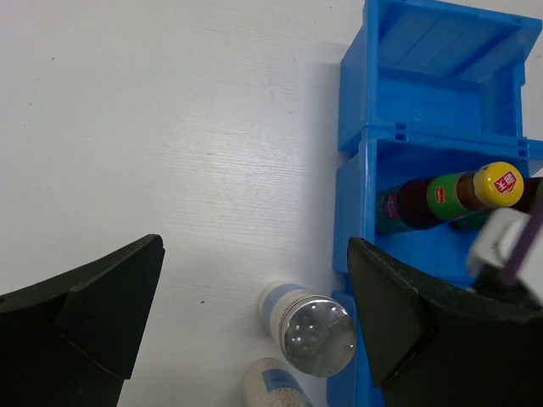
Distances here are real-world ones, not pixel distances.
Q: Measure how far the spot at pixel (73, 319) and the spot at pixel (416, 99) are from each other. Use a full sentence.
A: The straight-line distance between the spot at pixel (73, 319) and the spot at pixel (416, 99) is 48 centimeters.
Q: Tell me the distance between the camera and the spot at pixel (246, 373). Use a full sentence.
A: By my estimate, the spot at pixel (246, 373) is 37 centimeters from the camera.
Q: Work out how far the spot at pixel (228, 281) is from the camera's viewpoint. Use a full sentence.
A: From where the picture was taken, the spot at pixel (228, 281) is about 38 centimeters away.
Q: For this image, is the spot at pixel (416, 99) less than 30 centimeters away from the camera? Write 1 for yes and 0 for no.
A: 0
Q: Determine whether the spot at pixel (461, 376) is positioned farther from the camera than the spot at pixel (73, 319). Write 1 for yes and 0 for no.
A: 0
